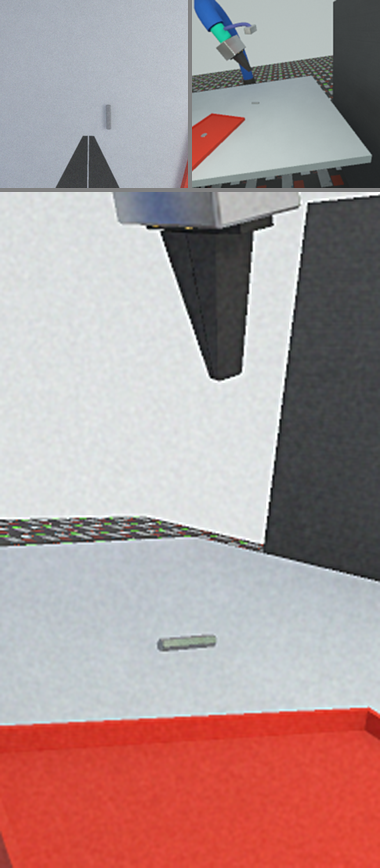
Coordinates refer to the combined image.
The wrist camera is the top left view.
Input: Compute the depth of the point at (84, 103) in camera coordinates. Report lengths in centimetres. Format: JSON
Output: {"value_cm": 32.9}
Input: What's the z-distance of the point at (111, 115) from the camera? Report lengths in centimetres. Format: JSON
Output: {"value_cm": 32.5}
Input: Quick one: depth of the point at (59, 169)? Report lengths in centimetres. Format: JSON
Output: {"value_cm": 34.5}
Input: In this picture, how far from the camera is the point at (71, 77)? Report lengths in centimetres. Format: JSON
Output: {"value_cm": 32.8}
